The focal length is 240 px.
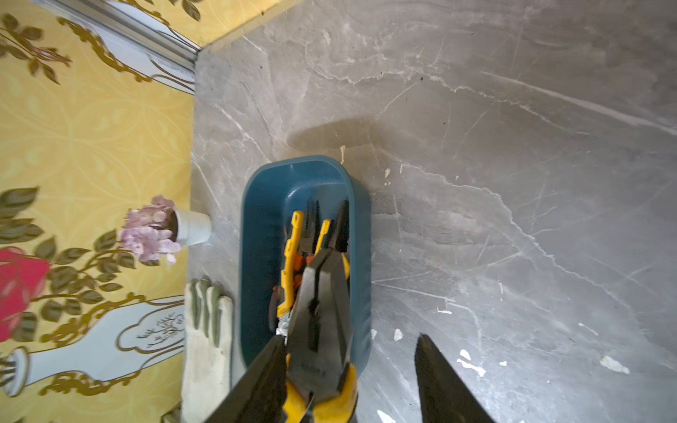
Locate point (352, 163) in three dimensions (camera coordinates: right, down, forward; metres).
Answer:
(0.009, -0.058, 0.298)

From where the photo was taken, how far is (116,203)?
42.7 cm

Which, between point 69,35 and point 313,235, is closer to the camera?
point 313,235

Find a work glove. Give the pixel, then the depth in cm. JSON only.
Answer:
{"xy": [207, 330], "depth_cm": 41.9}

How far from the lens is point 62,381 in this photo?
382 mm

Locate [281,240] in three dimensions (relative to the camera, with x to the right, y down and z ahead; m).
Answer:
(-0.091, 0.038, 0.344)

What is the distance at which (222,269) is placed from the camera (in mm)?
420

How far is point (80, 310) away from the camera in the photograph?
396 mm

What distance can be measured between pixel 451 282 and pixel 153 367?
23.49 inches

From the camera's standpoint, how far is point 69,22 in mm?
373

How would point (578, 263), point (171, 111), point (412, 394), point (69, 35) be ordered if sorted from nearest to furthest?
1. point (578, 263)
2. point (412, 394)
3. point (69, 35)
4. point (171, 111)

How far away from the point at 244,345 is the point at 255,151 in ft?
0.868

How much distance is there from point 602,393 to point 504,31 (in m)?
0.294

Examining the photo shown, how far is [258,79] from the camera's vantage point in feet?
1.299

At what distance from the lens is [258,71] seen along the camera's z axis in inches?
15.58

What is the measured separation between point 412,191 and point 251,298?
0.771 feet

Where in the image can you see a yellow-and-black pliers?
(321,311)

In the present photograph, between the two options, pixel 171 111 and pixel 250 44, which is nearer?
pixel 250 44

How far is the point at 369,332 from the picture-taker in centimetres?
26.8

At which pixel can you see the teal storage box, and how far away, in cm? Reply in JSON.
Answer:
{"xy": [256, 256], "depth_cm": 31.4}
